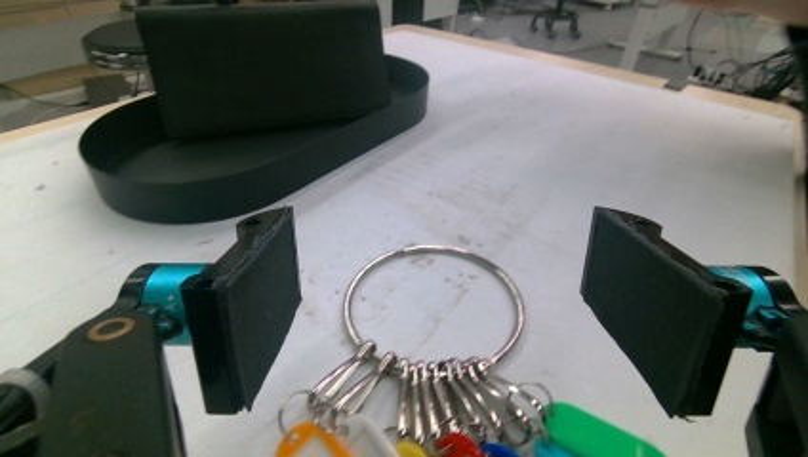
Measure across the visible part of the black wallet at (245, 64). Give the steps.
Real span ≈ 18.1 cm
Endpoints: (151, 74), (381, 50)
Span in the image = √((381 − 151)² + (74 − 50)²) = 231 px
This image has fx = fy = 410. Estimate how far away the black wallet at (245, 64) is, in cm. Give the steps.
Depth = focal length × real span ÷ span in the image = 410 × 18.1 ÷ 231 = 32.1 cm
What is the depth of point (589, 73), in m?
0.554
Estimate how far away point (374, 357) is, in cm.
17.9
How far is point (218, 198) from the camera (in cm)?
24.3
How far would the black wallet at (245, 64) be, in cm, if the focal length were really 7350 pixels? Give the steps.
Depth = focal length × real span ÷ span in the image = 7350 × 18.1 ÷ 231 = 575.9 cm
